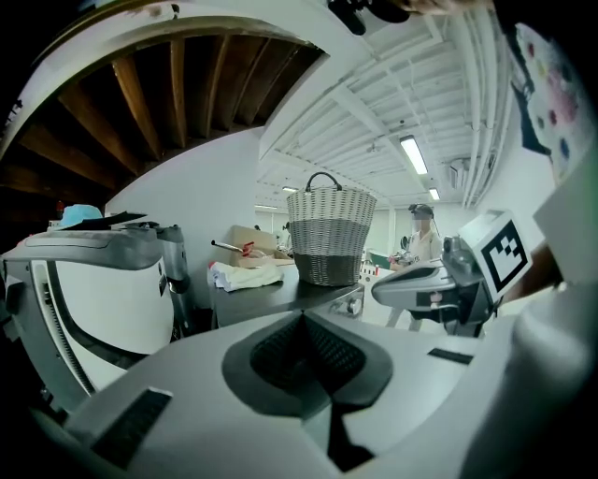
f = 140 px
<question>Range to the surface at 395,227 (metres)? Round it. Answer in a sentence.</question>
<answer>In camera coordinates, the surface at 395,227 has a depth of 4.74 metres.</answer>
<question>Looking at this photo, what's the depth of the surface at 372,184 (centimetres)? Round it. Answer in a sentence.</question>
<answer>Looking through the camera, the surface at 372,184 is about 356 centimetres away.</answer>
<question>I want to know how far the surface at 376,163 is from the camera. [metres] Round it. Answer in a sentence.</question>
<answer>In camera coordinates, the surface at 376,163 has a depth of 2.44 metres.</answer>
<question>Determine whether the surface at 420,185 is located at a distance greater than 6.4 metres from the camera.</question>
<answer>no</answer>
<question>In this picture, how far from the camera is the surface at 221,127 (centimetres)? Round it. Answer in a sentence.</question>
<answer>From the lens, the surface at 221,127 is about 124 centimetres away.</answer>
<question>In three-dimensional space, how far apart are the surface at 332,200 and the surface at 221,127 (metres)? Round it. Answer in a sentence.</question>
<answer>The Euclidean distance from the surface at 332,200 to the surface at 221,127 measures 1.67 metres.</answer>
